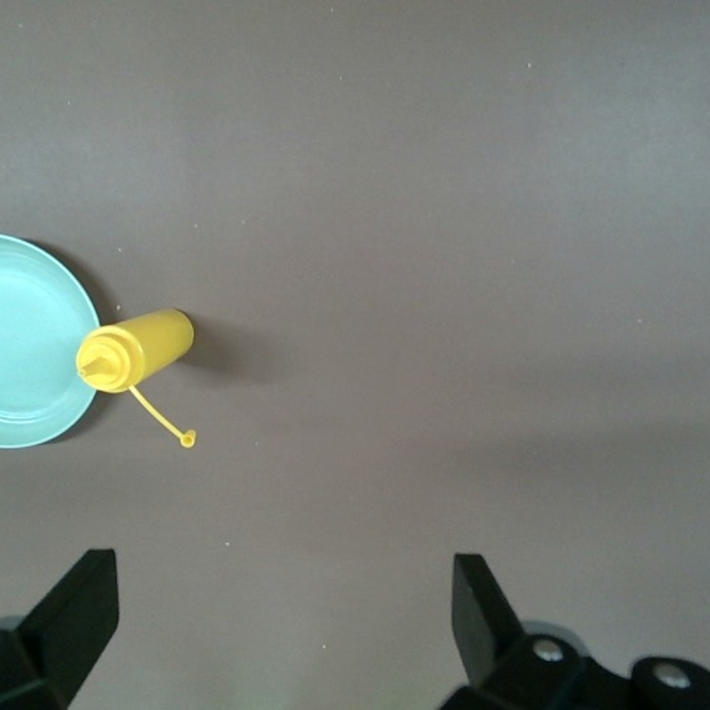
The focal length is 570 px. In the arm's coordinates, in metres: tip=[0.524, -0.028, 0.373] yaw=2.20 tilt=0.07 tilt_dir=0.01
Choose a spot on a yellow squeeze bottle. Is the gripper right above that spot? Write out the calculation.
Yellow squeeze bottle: pixel (122, 354)
Spot straight below the gripper: (327, 353)
Error right in the image ≈ -0.134 m
Error up in the image ≈ 0.025 m
Image right, in the arm's axes = (cos(yaw), sin(yaw)) = (cos(2.20), sin(2.20)) = (-0.589, 0.808)
Image up, in the arm's axes = (-sin(yaw), cos(yaw)) = (-0.808, -0.589)
Move = error right × image right + error up × image up = -0.134 × (-0.589, 0.808) + 0.025 × (-0.808, -0.589) = (0.059, -0.123) m
Goal = tip + move = (0.524, -0.028) + (0.059, -0.123) = (0.583, -0.151) m
Length of the move = √(0.059² + (-0.123)²) = 0.136 m
Lined up (within 0.02 m)? 0.136 ≥ 0.02, so no
